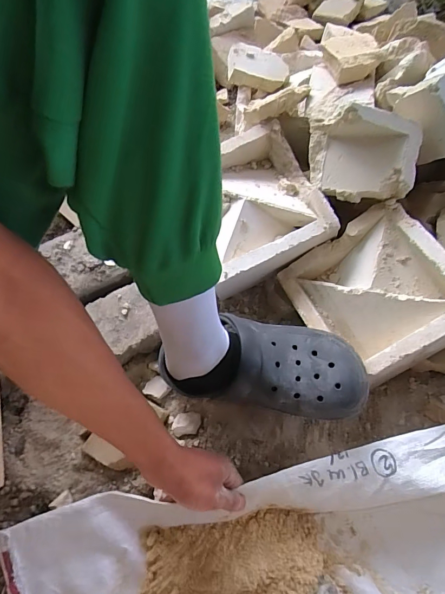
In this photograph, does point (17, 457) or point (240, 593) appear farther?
point (17, 457)

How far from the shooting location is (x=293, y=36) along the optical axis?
2.430 ft

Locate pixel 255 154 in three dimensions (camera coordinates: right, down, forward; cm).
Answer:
(5.1, -22.3, 58.9)

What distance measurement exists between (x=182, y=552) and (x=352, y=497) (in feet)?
0.71

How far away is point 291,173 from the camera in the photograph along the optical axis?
0.58m

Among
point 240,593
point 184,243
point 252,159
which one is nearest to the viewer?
point 184,243

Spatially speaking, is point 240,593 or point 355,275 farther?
point 355,275

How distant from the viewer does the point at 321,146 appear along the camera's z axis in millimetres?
532

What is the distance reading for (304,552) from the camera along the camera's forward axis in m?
0.45

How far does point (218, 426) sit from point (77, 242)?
34.8 centimetres

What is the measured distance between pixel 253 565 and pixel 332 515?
12.1cm

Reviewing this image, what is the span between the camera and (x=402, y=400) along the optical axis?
0.55 metres

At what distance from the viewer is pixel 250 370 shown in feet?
1.38

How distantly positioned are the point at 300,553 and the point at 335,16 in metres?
0.95

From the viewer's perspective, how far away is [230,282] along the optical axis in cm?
53.3

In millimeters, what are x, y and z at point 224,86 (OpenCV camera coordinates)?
(4, -429, 765)

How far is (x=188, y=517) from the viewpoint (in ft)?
1.51

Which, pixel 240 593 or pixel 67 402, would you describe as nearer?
pixel 67 402

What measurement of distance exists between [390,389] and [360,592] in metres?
0.25

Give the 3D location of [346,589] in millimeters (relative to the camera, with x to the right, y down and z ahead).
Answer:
(149, 350, 448)

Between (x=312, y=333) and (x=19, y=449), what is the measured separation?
1.423ft

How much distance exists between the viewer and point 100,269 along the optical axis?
0.56 m

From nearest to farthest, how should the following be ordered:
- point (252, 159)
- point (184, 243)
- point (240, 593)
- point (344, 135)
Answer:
point (184, 243), point (240, 593), point (344, 135), point (252, 159)
